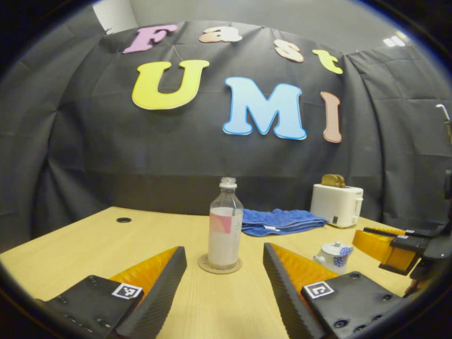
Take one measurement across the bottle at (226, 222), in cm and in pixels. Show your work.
True span ≈ 5.8 cm
Edges: (209, 222), (241, 223)
Apparent span = sqrt((241 - 209)^2 + (223 - 222)^2) = 32 px
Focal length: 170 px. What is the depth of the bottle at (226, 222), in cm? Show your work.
Depth = focal length * true span / apparent span = 170 * 5.8 / 32 = 30.8 cm
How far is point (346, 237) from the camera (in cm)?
40.9
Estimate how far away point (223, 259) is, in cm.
29.4
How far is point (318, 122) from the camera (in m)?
0.706
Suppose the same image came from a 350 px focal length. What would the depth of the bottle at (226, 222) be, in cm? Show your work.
Depth = focal length * true span / apparent span = 350 * 5.8 / 32 = 63.4 cm
